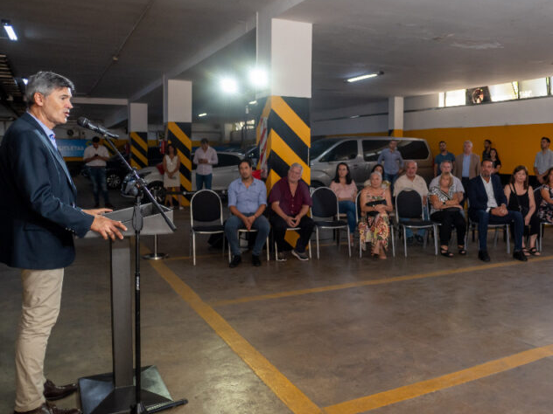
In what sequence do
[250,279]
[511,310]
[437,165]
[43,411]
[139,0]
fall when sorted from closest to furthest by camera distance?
[43,411], [511,310], [250,279], [139,0], [437,165]

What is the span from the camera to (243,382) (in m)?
2.88

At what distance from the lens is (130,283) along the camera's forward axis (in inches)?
104

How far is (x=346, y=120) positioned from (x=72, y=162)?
1882 centimetres

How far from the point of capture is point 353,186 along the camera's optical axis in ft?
22.4

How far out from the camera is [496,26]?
604 cm

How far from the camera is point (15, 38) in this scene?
859 cm

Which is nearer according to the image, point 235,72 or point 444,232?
point 444,232

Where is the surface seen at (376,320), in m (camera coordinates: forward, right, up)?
(3.78, 0.78, -0.88)

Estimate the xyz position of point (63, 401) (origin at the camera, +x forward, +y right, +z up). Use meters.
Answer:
(2.85, -1.11, -1.03)

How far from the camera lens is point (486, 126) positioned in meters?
12.2

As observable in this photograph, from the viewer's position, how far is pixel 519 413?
2.40m

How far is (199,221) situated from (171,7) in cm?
274

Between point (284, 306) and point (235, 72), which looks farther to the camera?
point (235, 72)

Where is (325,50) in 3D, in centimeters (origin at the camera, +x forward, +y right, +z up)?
(808, 84, 264)

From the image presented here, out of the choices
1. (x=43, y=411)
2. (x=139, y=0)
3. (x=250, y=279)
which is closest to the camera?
(x=43, y=411)

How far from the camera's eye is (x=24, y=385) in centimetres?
251

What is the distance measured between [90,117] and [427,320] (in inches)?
941

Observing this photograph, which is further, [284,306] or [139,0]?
[139,0]

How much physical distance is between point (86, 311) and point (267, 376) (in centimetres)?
196

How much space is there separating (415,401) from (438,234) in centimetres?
413

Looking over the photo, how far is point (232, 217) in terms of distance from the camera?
580 centimetres

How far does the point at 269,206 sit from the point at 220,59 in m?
4.21
